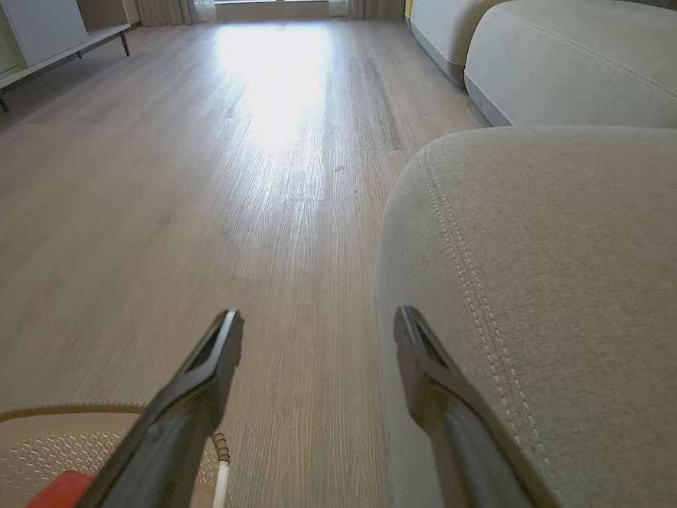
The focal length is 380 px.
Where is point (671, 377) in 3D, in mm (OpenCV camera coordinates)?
(152, 56, 178)

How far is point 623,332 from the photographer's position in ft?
0.656

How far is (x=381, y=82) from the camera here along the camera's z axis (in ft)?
5.661

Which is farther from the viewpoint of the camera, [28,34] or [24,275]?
[28,34]

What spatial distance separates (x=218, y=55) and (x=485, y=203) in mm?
2311

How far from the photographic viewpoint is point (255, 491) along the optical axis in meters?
0.453

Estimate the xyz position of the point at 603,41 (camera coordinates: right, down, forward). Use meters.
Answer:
(0.537, -0.431, 0.793)

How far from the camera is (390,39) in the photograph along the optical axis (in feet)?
7.962

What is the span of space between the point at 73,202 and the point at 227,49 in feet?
5.675

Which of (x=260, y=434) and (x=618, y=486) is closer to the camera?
(x=618, y=486)

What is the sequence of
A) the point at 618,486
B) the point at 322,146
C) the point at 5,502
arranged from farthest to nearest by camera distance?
the point at 322,146 > the point at 5,502 > the point at 618,486

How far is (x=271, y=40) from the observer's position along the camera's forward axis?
2465 mm

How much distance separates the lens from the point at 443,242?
0.309 meters

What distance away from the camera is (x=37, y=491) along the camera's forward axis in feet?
1.260

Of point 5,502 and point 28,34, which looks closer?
point 5,502

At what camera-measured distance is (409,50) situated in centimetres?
219.9

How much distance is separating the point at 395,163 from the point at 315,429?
2.666ft

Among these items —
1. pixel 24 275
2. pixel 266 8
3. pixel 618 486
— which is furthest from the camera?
pixel 266 8

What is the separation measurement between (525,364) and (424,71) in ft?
6.289

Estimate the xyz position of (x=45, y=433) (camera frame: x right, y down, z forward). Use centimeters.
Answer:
(-28.5, 17.5, 34.4)

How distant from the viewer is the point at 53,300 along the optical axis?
69.0cm

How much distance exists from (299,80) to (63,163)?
1064 millimetres

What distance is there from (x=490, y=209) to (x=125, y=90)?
1.931 m
